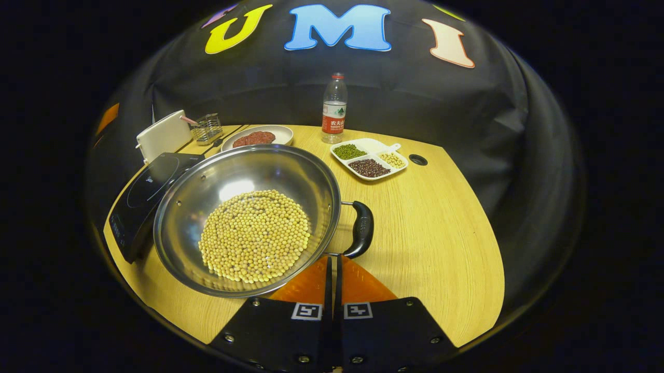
Operator: Give me the range from the camera to the desk at column 440, row 233.
Robot: 22.7 cm
Operator: Straight-line distance, the point at column 432, row 180 to the desk at column 440, row 233?
Robot: 16.3 cm
Operator: Let me check the distance from the point at column 431, row 301 to the point at column 290, row 76.
Robot: 70.4 cm
Operator: What is the distance between the camera and the point at column 253, row 135?
Robot: 41.8 cm
Operator: Along the viewing direction, how far away is the point at column 431, row 301?
Robot: 14.1 cm
Operator: Estimate the camera's range to the point at column 290, row 76.
Robot: 41.3 cm
